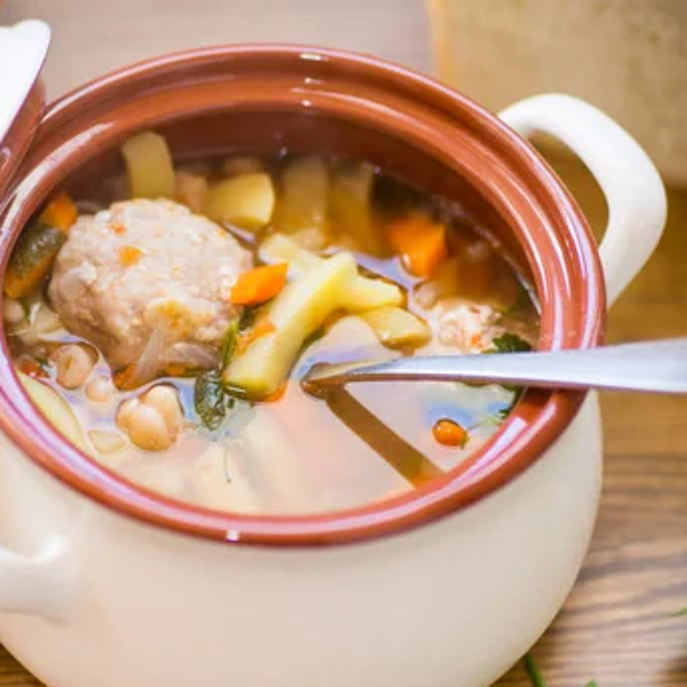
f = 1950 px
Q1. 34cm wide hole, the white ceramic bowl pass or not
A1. yes

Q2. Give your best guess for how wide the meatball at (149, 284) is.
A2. approximately 3.8cm

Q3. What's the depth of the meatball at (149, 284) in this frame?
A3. approximately 41.9cm

